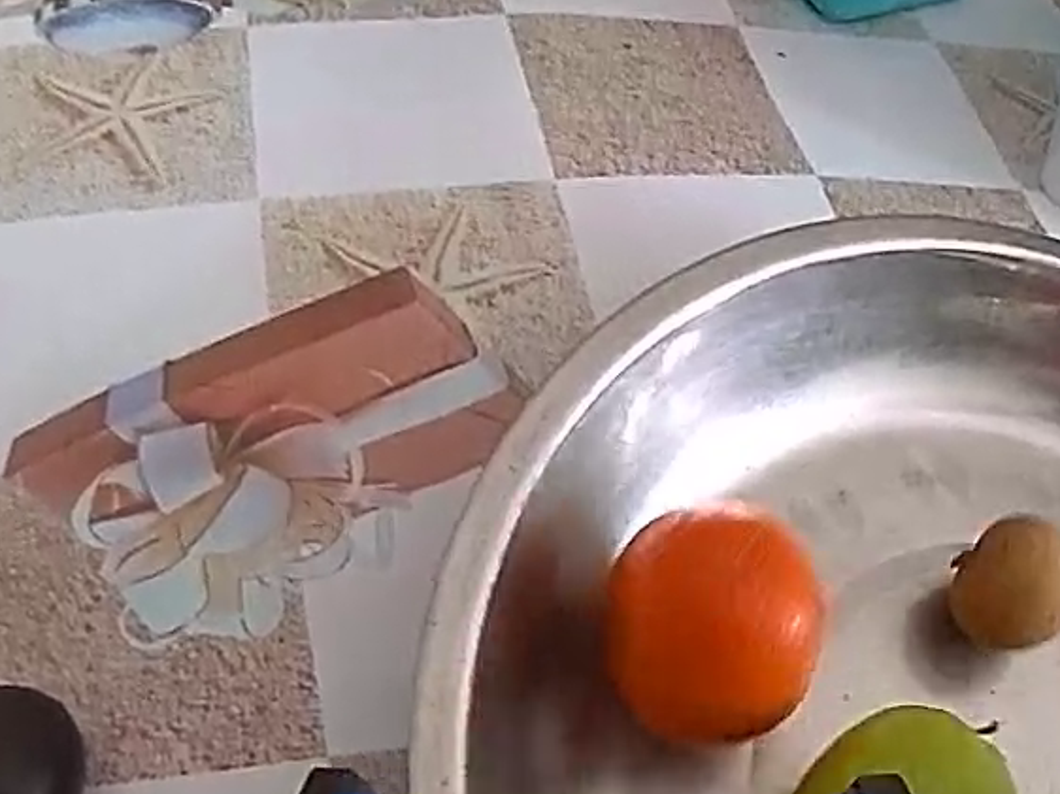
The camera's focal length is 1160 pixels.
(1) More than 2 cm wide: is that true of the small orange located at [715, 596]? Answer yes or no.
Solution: Yes
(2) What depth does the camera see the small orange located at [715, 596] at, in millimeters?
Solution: Approximately 178 mm
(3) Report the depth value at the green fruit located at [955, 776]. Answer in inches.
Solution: Approximately 6.7 in
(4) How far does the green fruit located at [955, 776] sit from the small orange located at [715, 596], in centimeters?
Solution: Approximately 4.7 cm
